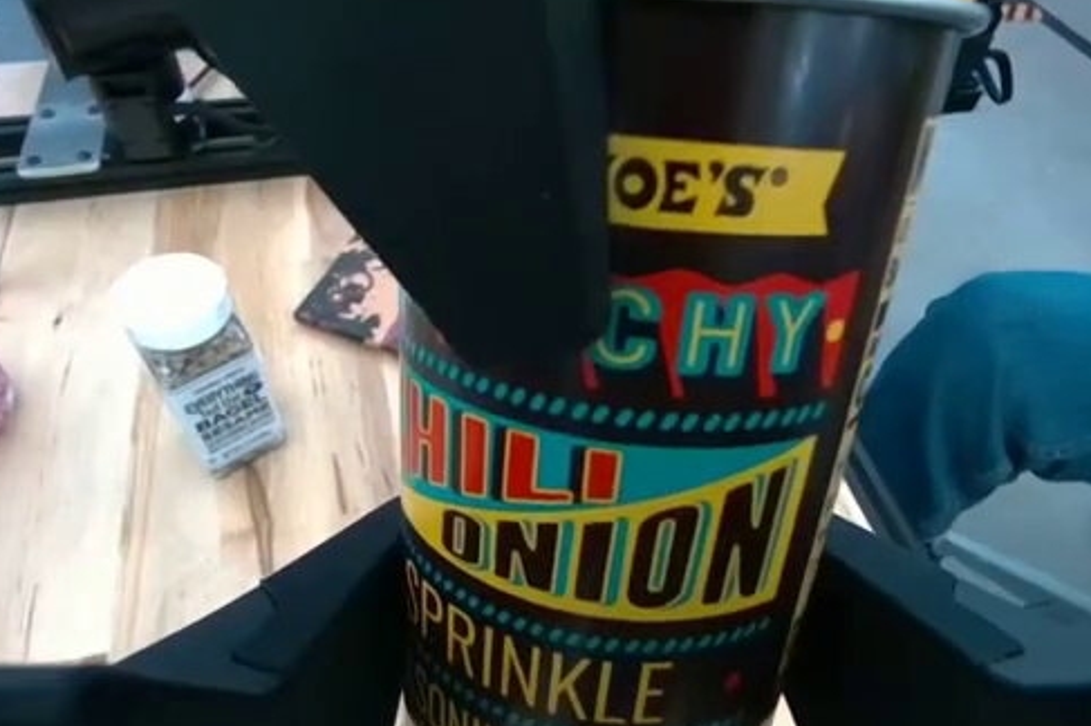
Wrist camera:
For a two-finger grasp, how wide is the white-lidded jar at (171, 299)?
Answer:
4.1 cm
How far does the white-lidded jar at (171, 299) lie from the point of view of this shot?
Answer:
29.4 cm
